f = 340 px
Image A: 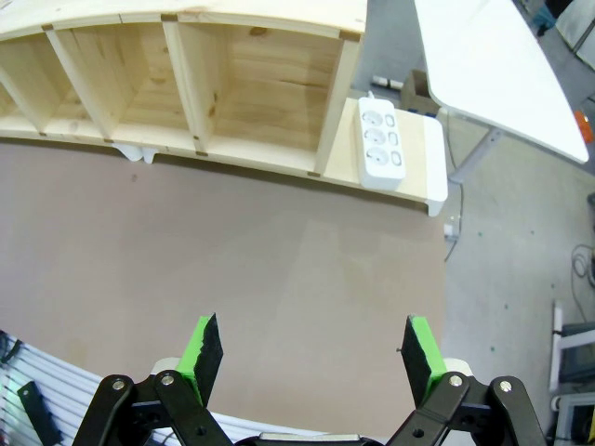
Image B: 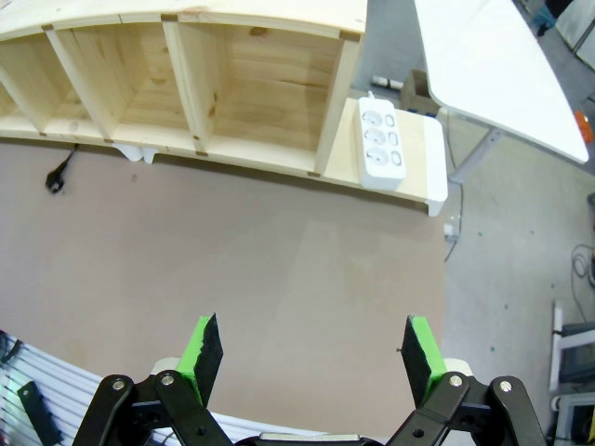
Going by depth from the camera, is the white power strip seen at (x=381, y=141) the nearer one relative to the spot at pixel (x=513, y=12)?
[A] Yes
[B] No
A
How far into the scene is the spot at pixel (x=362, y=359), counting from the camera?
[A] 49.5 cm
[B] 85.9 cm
A
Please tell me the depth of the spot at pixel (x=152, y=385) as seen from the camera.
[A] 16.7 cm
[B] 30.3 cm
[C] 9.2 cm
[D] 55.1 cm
C
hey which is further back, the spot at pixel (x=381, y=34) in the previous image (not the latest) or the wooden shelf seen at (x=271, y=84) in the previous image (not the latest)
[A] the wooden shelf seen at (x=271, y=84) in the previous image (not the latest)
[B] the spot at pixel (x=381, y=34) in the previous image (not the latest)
B
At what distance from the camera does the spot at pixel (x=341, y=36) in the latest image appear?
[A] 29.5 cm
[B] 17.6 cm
A
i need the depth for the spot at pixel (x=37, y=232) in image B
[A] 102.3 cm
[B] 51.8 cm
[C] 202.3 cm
B
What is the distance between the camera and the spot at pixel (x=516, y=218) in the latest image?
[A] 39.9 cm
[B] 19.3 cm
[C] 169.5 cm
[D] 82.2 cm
C
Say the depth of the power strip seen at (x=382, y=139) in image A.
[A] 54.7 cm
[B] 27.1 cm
A
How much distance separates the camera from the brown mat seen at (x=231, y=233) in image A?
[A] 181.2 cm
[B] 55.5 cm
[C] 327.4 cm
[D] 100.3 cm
B
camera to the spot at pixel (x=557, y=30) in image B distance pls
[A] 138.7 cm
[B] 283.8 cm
B
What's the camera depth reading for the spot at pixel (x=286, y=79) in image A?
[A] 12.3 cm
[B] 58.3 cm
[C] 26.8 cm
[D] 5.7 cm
B
